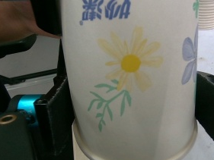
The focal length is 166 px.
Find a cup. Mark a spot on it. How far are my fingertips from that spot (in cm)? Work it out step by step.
Where the fingertips would meet: at (133, 100), depth ≈ 11.2 cm
Cup: at (130, 76), depth ≈ 6.8 cm
Forward = object depth - fingertip depth = 6.8 - 11.2 = -4.4 cm
Right of the fingertips ≈ -0.5 cm
Down from the fingertips ≈ -1.3 cm
Straight-line distance = √(forward² + right² + down²) = √((-4.4)² + (-0.5)² + (-1.3)²) = 4.6 cm
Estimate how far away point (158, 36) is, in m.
0.064
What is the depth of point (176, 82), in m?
0.072
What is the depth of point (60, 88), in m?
0.086
